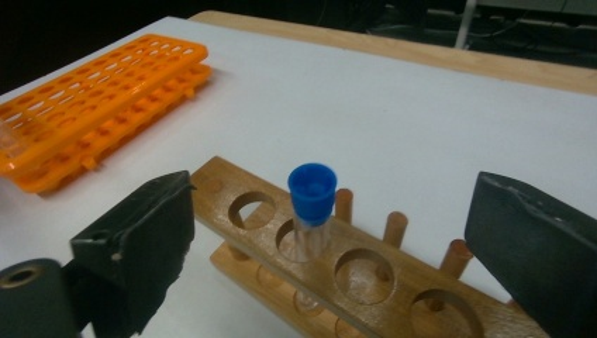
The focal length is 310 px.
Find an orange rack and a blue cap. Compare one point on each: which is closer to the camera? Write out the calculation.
Orange rack: pixel (71, 120), depth ≈ 29.6 cm
Blue cap: pixel (311, 179), depth ≈ 10.7 cm
Compare the depths: 10.7 < 29.6
Answer: blue cap
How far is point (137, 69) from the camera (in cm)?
35.1
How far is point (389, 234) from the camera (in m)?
0.15
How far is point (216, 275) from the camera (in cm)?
21.8
